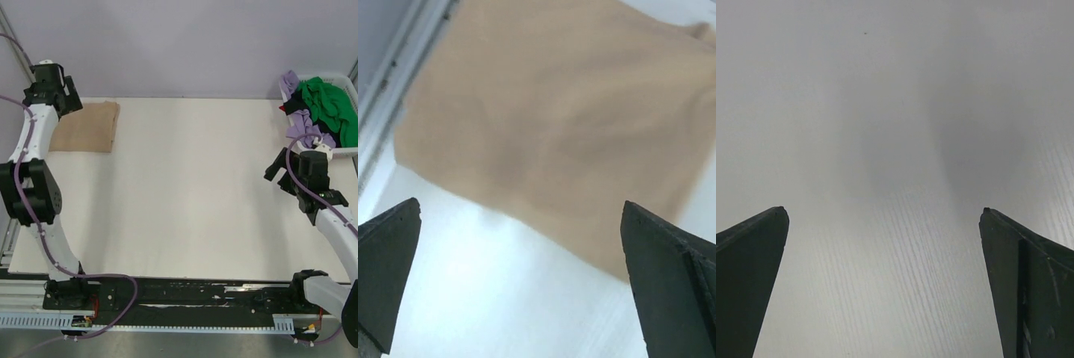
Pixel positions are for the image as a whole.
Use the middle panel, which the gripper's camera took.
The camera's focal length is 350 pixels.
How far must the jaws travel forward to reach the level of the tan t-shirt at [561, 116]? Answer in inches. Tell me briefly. 6.5 inches from the fingertips.
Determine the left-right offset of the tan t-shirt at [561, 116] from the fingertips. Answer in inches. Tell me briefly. Approximately 1.5 inches to the right.
